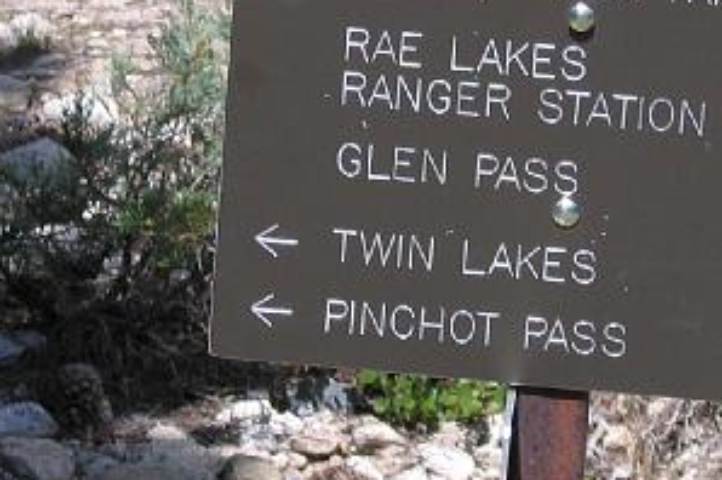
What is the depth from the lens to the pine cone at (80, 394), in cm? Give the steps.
Edge pixels: (83, 362), (84, 432)
Real size across the line of sight ≈ 15.1 cm
Size in the image = √((84 - 83)² + (432 - 362)²) = 70 px
Focal length ≈ 2460 px
Depth = focal length · real size / size in the image = 2460 · 15.1 / 70 = 530.7 cm
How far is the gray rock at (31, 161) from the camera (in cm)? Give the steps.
Edge pixels: (0, 160), (72, 160)
Real size across the line of sight ≈ 18.7 cm
Size in the image = 72 - 0 = 72 px
Depth = focal length · real size / size in the image = 2460 · 18.7 / 72 = 638.9 cm
